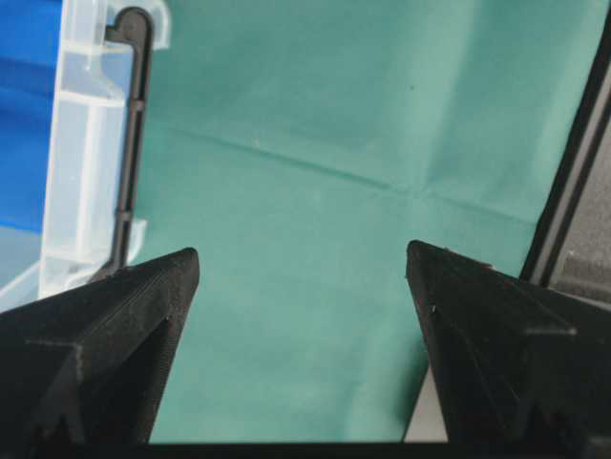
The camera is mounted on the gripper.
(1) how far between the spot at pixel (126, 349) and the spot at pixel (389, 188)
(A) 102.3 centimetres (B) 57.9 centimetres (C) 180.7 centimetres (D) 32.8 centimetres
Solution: D
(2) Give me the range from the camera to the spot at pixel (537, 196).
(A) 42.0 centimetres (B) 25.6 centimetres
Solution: A
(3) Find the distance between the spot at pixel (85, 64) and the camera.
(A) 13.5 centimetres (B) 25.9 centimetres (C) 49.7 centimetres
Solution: B
